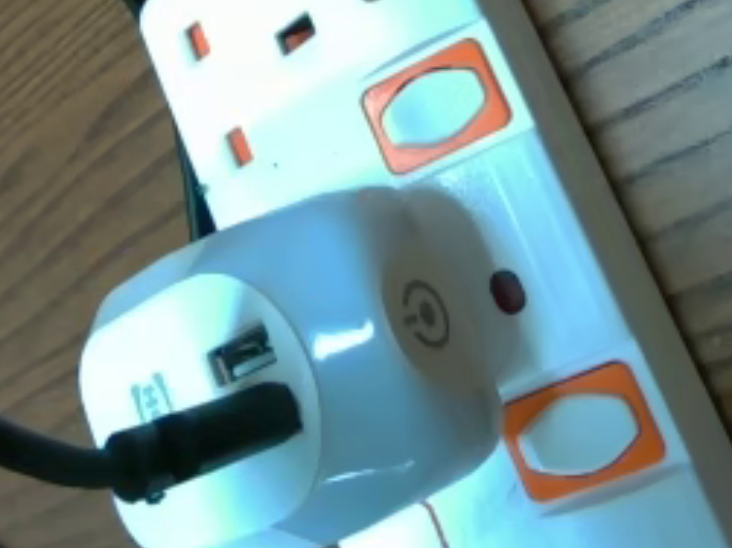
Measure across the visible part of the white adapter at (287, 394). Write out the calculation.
True size ≈ 4.6 cm
Edges: (222, 231), (345, 537)
Size in the image = sqrt((345 - 222)^2 + (537 - 231)^2) = 330 px
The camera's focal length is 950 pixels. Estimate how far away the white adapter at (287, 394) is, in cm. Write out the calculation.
Distance = focal length * true size / size in the image = 950 * 4.6 / 330 = 13.2 cm
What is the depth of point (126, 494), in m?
0.11
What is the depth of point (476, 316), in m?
0.15
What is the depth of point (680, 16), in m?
0.15
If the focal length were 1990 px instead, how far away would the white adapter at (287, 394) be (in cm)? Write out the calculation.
Distance = focal length * true size / size in the image = 1990 * 4.6 / 330 = 27.7 cm
